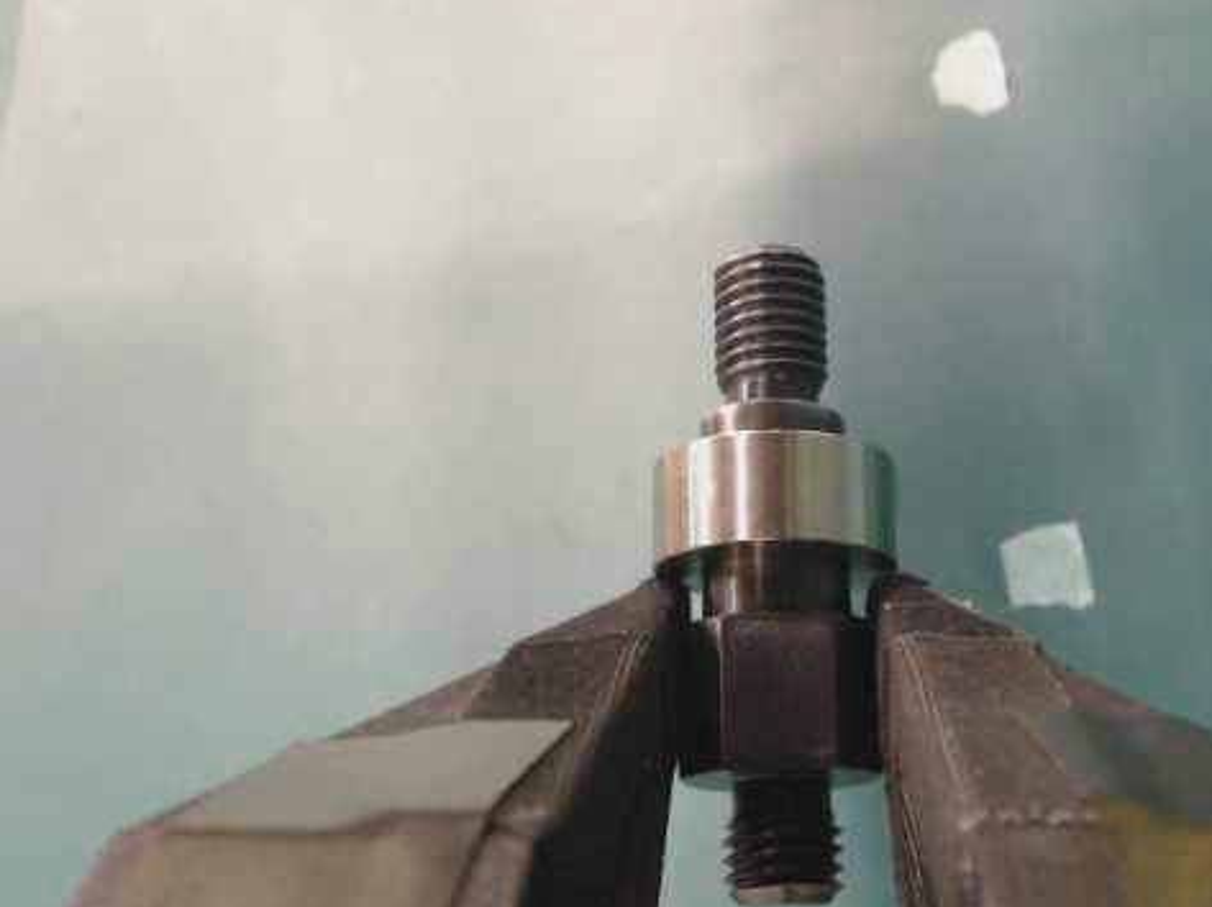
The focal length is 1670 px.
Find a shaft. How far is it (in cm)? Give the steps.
Pixel: (772, 318)
Edge pixels: (773, 247), (773, 903)
Size in the image = 903 - 247 = 656 px
Physical size: about 6.3 cm
Depth = focal length * physical size / size in the image = 1670 * 6.3 / 656 = 16.0 cm
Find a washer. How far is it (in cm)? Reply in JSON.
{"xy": [772, 500], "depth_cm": 15.5}
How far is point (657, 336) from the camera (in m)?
0.263
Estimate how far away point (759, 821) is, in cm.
15.3
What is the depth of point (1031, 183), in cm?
26.1
